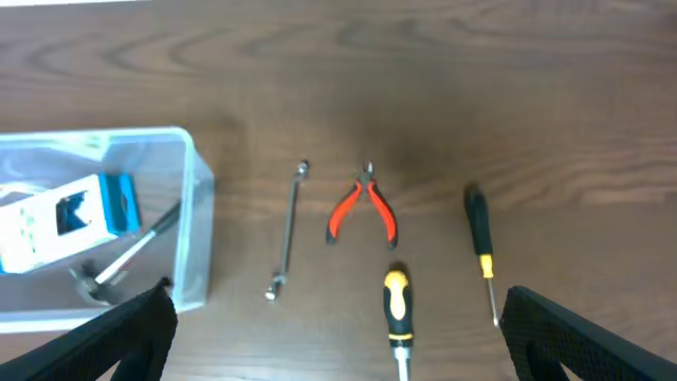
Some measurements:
The distance separating the container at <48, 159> from the fingertips is 441 mm.
Measured at the fingertips, my distance to the yellow-and-black screwdriver at <476, 202> is 341 mm.
The lateral offset of the wrench at <278, 280> from the gripper fingertips is 66 mm left.
